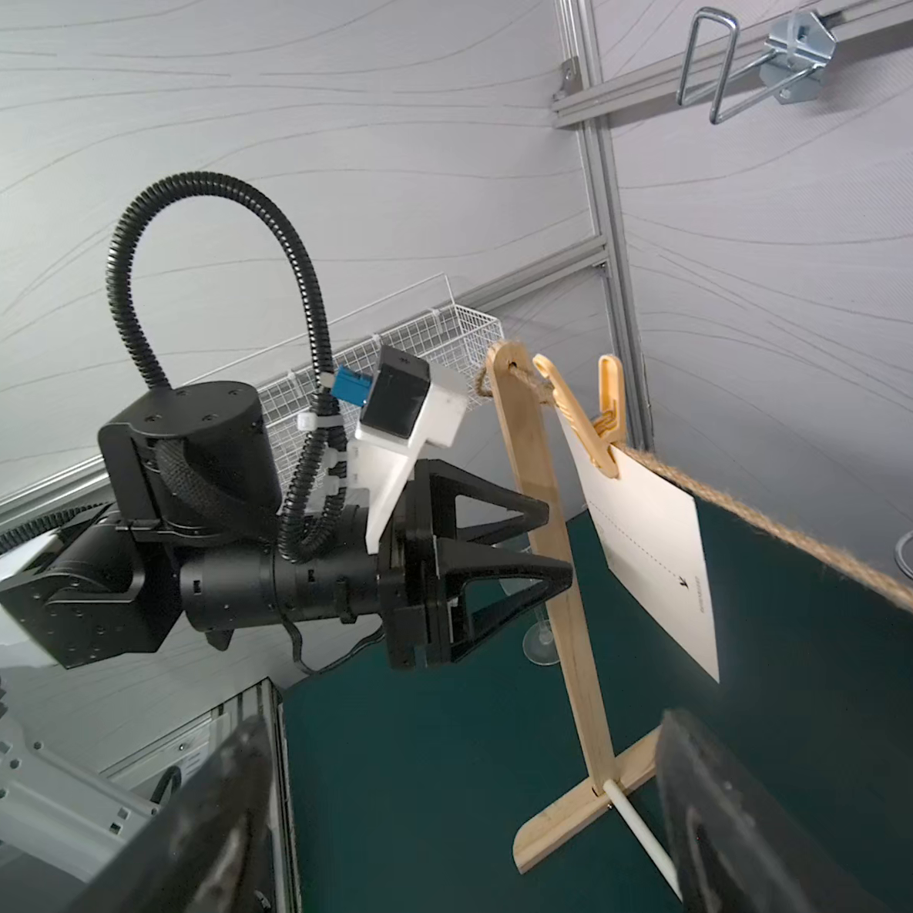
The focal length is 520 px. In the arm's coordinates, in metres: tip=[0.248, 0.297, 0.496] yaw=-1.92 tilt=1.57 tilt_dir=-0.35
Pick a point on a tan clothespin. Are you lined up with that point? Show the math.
Tan clothespin: pixel (592, 428)
Spot straight below the gripper: below the image
Error right in the image ~ 0.059 m
Error up in the image ~ 0.192 m
Image right, in the arm's axes = (cos(yaw), sin(yaw)) = (cos(-1.92), sin(-1.92)) = (-0.342, -0.940)
Image up, in the arm's axes = (-sin(yaw), cos(yaw)) = (0.940, -0.342)
Move = error right * image right + error up * image up = 0.059 * (-0.342, -0.940) + 0.192 * (0.940, -0.342) = (0.160, -0.121) m
New position = tip + move = (0.248, 0.297) + (0.160, -0.121) = (0.408, 0.176) m
Length of the move = sqrt(0.160**2 + (-0.121)**2) = 0.201 m
Lined up (within 0.02 m)? 0.201 >= 0.02, so no
